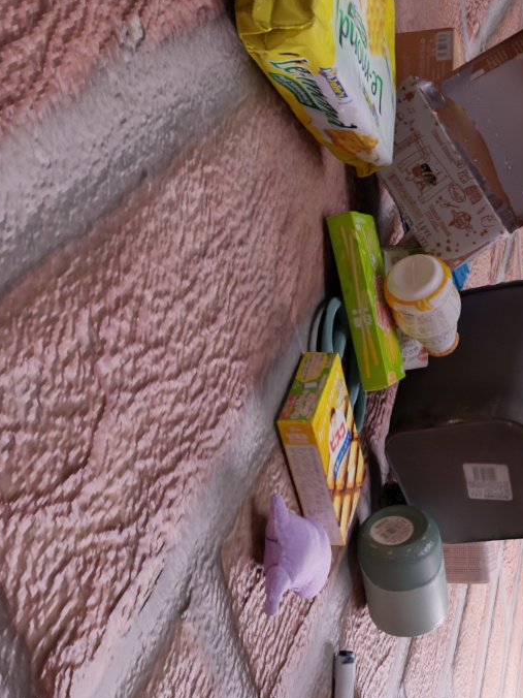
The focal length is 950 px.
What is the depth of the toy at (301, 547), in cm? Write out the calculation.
Edges: (275, 493), (275, 615)
True size ≈ 9.0 cm
Size in pixels = 615 - 493 = 122 px
Distance from the camera = focal length * true size / size in pixels = 950 * 9.0 / 122 = 70.1 cm
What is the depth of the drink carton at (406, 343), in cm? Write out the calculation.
Edges: (397, 245), (412, 370)
True size ≈ 12.4 cm
Size in pixels = sqrt((412 - 397)^2 + (370 - 245)^2) = 126 px
Distance from the camera = focal length * true size / size in pixels = 950 * 12.4 / 126 = 93.5 cm
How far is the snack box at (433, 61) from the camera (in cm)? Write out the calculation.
Edges: (395, 57), (463, 57)
True size ≈ 7.6 cm
Size in pixels = 463 - 395 = 68 px
Distance from the camera = focal length * true size / size in pixels = 950 * 7.6 / 68 = 106.2 cm
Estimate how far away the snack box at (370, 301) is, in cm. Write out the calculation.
Edges: (347, 211), (385, 388)
True size ≈ 16.4 cm
Size in pixels = sqrt((385 - 347)^2 + (388 - 211)^2) = 181 px
Distance from the camera = focal length * true size / size in pixels = 950 * 16.4 / 181 = 86.1 cm
